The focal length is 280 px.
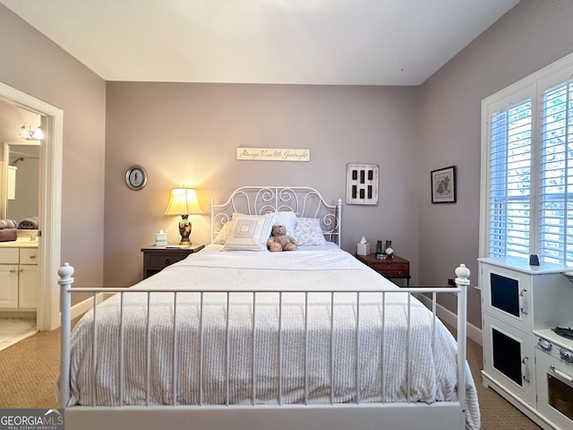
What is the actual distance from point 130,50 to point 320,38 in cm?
187

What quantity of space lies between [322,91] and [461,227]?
2193mm

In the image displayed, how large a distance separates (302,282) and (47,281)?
2.64 metres

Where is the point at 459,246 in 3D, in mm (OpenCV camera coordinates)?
(1714, 314, 2725)

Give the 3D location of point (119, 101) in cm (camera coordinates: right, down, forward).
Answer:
(-206, -140, 340)

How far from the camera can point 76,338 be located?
4.04ft

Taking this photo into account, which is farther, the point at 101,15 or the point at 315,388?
the point at 101,15

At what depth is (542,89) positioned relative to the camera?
1856mm

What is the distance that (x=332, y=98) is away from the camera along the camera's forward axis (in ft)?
11.2

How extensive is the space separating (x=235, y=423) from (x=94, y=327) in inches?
29.5

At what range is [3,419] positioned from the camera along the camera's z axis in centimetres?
143

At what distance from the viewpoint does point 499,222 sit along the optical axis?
2.23 metres

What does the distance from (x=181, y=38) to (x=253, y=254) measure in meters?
2.07

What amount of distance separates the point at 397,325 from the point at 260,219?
5.99 feet

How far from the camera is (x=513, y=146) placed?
2090 millimetres

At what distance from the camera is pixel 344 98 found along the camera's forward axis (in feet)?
11.2

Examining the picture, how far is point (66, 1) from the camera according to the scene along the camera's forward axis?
2092mm

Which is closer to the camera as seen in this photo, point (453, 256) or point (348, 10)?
point (348, 10)

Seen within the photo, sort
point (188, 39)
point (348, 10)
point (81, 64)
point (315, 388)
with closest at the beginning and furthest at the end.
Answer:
1. point (315, 388)
2. point (348, 10)
3. point (188, 39)
4. point (81, 64)

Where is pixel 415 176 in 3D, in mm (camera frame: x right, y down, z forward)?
(1624, -489, 3457)

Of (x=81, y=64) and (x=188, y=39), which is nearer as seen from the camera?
(x=188, y=39)

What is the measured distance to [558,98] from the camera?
5.73 ft

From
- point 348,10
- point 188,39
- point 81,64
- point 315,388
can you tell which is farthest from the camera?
point 81,64
